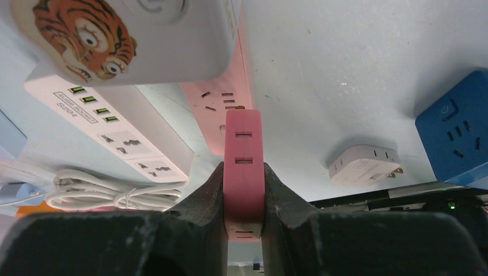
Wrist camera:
Query: I need the length of the pink power strip at <243, 160>. (Unit: cm)
Result: 6.4 cm
Query: Compared to 4.2 cm, is the pink power strip at <243, 160> wider? Answer yes or no.
Result: no
Query: Work out which of the pink power strip at <243, 160> and the small white cube adapter at <366, 163> is closer to the camera.
Result: the pink power strip
